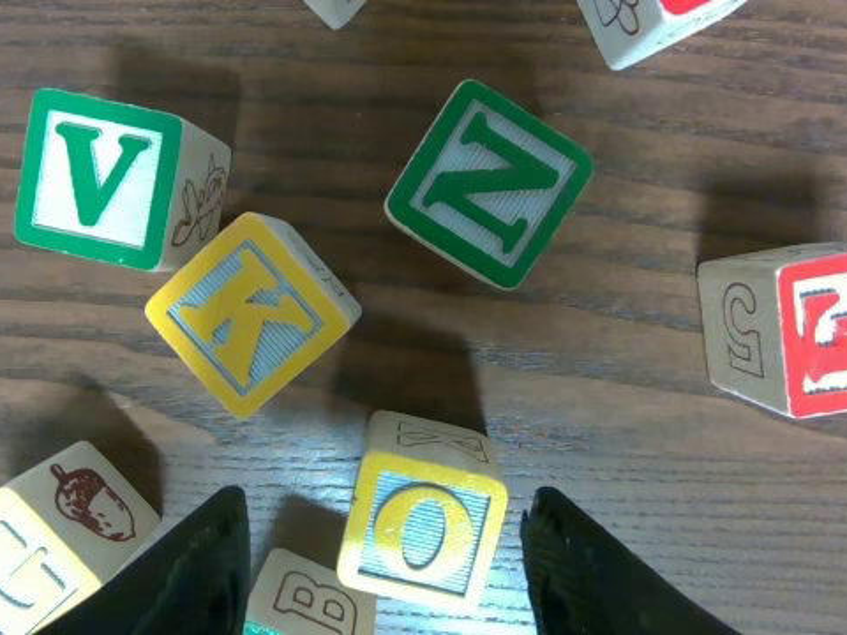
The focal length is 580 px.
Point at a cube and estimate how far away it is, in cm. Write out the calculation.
Position in the image: (431, 491)
Edges: (353, 495), (501, 529)
Size in the image = sqrt((501 - 353)^2 + (529 - 495)^2) = 152 px
Physical size ≈ 3.0 cm
Distance from the camera = focal length * physical size / size in the image = 580 * 3.0 / 152 = 11.4 cm
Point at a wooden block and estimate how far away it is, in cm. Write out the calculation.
Position in the image: (254, 309)
Edges: (200, 252), (302, 367)
Size in the image = sqrt((302 - 200)^2 + (367 - 252)^2) = 154 px
Physical size ≈ 2.9 cm
Distance from the camera = focal length * physical size / size in the image = 580 * 2.9 / 154 = 10.9 cm
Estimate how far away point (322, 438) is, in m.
0.144
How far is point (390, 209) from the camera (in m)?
0.107
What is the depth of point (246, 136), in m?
0.137
